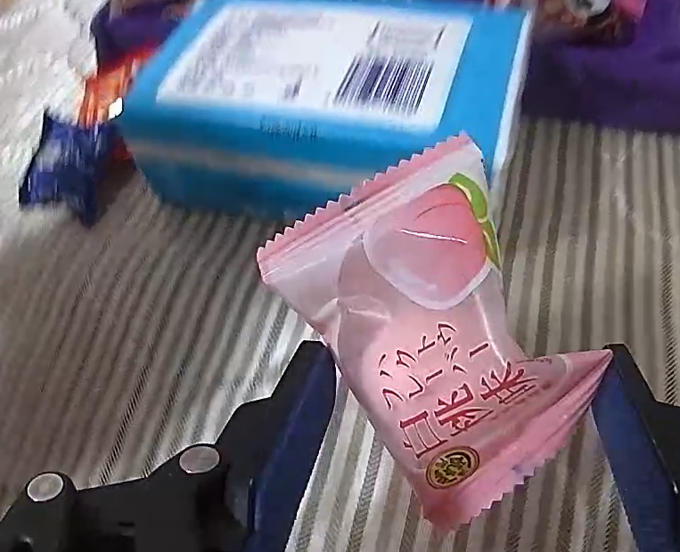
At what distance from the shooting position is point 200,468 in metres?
0.08

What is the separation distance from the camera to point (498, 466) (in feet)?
0.33

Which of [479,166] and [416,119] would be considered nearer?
[479,166]

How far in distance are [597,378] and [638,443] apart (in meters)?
0.02

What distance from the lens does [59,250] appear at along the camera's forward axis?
24.3cm

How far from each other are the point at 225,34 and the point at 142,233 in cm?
9.5

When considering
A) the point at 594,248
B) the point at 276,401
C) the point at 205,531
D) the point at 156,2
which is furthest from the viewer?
the point at 156,2

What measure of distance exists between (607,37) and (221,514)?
0.28m

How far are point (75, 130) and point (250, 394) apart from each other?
0.17 metres

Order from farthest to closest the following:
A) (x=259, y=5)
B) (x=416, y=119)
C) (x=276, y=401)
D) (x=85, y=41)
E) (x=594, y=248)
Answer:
1. (x=85, y=41)
2. (x=259, y=5)
3. (x=594, y=248)
4. (x=416, y=119)
5. (x=276, y=401)

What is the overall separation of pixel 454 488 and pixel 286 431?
0.125ft

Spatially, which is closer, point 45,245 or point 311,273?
point 311,273

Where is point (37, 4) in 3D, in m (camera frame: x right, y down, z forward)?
(-0.304, -0.238, 0.418)

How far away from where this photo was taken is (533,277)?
19.7cm

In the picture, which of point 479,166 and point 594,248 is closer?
point 479,166

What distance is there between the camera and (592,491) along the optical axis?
0.501 ft

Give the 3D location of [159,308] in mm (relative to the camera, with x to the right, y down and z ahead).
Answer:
(-74, 14, 216)

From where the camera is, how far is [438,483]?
106 mm

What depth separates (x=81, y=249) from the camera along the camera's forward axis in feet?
0.79

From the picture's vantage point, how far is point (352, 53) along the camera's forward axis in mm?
190

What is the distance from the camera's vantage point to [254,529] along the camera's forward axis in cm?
7.4

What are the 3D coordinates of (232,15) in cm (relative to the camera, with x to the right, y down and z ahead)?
(-5.2, -11.1, 21.9)

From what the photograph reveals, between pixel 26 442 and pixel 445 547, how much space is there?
0.550ft
